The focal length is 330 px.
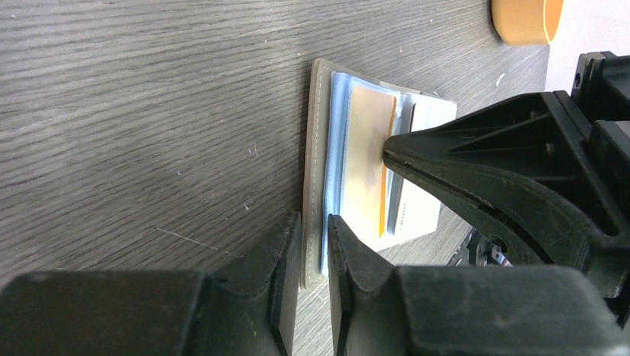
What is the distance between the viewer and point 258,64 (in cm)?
12.5

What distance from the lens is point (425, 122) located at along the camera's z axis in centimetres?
21.0

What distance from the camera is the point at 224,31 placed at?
0.11 metres

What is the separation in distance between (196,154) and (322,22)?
83 mm

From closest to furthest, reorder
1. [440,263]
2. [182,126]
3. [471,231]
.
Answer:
[182,126] → [440,263] → [471,231]

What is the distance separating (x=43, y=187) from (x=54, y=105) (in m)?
0.02

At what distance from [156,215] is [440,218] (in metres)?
0.25

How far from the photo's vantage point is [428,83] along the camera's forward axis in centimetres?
23.2

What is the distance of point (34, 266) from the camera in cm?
8.5

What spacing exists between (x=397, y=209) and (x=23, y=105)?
177 millimetres

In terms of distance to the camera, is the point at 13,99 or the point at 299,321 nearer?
the point at 13,99

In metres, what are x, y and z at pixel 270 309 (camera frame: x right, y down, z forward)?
(-0.009, 0.027, 0.067)

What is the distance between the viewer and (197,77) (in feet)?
0.36

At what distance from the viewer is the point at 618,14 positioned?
1.610 feet

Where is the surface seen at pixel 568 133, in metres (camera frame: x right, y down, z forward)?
(0.098, -0.017, 0.124)

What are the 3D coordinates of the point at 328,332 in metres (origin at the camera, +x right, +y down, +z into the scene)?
(0.008, 0.091, 0.191)

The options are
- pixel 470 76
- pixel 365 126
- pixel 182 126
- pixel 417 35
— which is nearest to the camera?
pixel 182 126

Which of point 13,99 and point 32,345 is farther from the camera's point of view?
point 13,99

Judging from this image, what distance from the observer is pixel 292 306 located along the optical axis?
0.394 ft

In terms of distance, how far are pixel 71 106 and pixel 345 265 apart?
82 millimetres

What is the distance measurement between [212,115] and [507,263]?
43.4 centimetres

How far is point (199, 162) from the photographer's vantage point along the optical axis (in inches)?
4.49

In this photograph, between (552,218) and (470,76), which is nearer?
(552,218)
